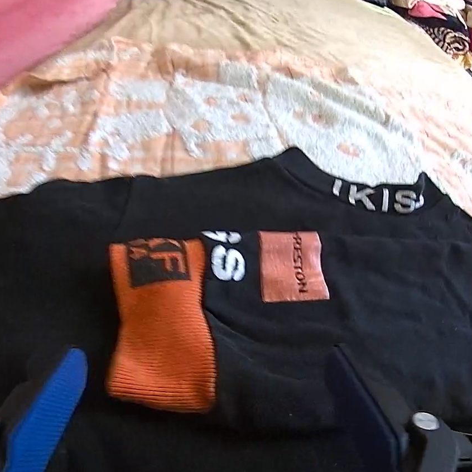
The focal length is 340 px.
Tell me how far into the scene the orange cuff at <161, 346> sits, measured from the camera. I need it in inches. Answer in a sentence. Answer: The camera sees the orange cuff at <161, 346> at a depth of 6.1 in.
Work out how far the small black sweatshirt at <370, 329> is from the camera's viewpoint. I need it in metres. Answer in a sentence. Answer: The small black sweatshirt at <370, 329> lies at roughly 0.181 m from the camera.
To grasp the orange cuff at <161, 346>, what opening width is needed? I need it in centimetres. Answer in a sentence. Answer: The breadth of the orange cuff at <161, 346> is about 4.3 cm.
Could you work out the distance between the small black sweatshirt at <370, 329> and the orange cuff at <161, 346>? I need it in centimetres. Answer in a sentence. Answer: The straight-line distance between the small black sweatshirt at <370, 329> and the orange cuff at <161, 346> is 12.0 cm.
